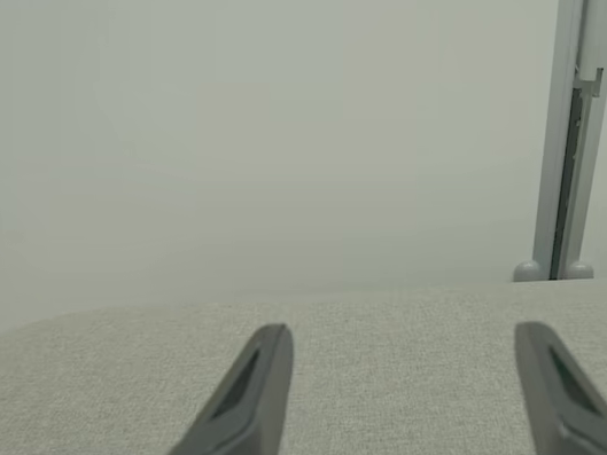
Judging by eye, point (368, 359) is 36.1 cm from the camera.
Judging by eye, point (9, 127) is 79.4 cm from the camera.
Judging by eye, point (504, 260) is 79.0 cm from the camera.
Judging by eye, point (12, 420) is 36.1 cm from the camera.
Judging by eye, point (16, 174) is 81.5 cm from the camera.
Judging by eye, point (1, 12) is 74.4 cm from the camera.
